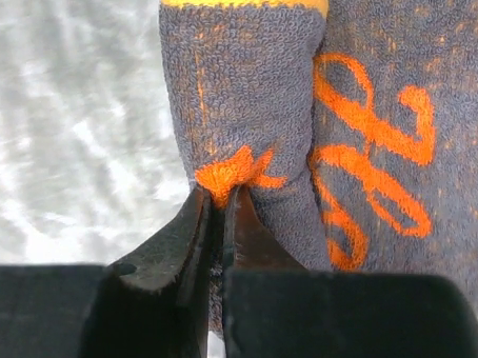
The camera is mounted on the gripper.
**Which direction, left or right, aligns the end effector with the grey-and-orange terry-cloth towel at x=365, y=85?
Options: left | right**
right

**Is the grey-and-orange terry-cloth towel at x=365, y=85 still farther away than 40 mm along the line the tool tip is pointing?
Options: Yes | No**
No

